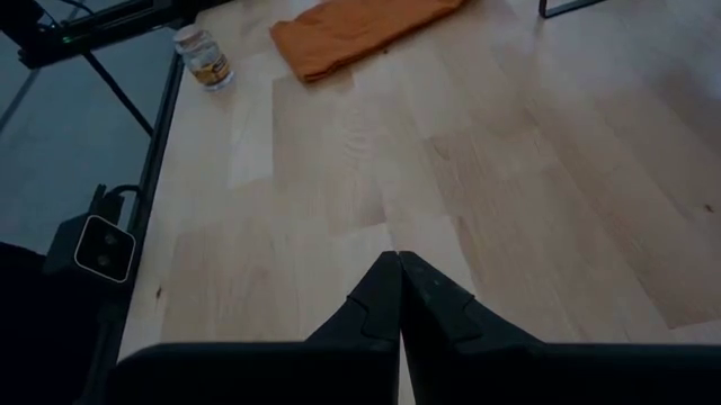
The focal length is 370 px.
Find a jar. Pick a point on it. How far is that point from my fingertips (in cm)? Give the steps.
Where the fingertips would meet: pixel (399, 266), depth ≈ 10.9 cm
Jar: pixel (196, 46), depth ≈ 37.7 cm
Forward = object depth − fingertip depth = 37.7 − 10.9 = 26.8 cm
Right of the fingertips ≈ -18.5 cm
Down from the fingertips ≈ -18.3 cm
Distance = √(forward² + right² + down²) = √(26.8² + (-18.5)² + (-18.3)²) = 37.4 cm
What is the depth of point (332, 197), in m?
0.288
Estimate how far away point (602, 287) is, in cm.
20.7
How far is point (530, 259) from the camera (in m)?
0.226
